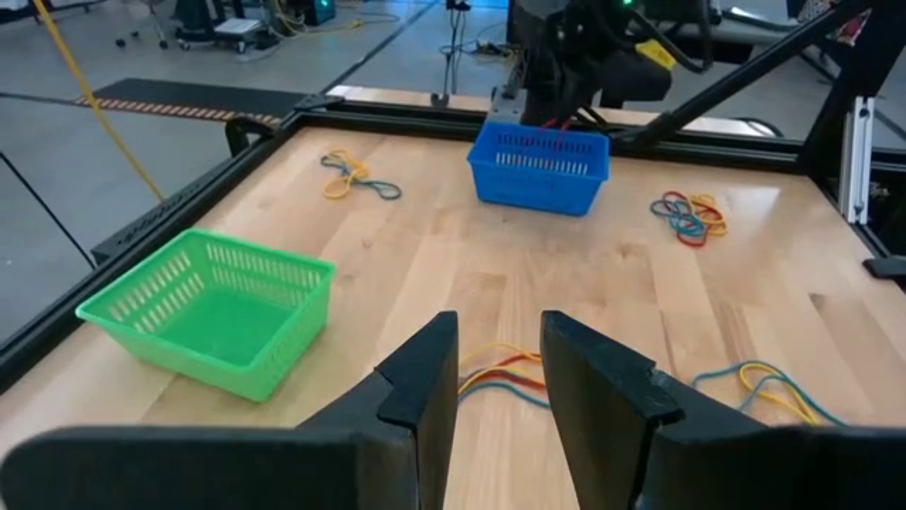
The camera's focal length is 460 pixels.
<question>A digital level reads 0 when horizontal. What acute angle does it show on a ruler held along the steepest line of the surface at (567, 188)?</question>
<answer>81°.</answer>
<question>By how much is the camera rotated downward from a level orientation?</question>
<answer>39°.</answer>
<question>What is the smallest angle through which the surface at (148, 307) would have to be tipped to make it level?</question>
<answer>79°.</answer>
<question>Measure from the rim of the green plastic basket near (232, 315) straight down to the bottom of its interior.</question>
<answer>6 cm.</answer>
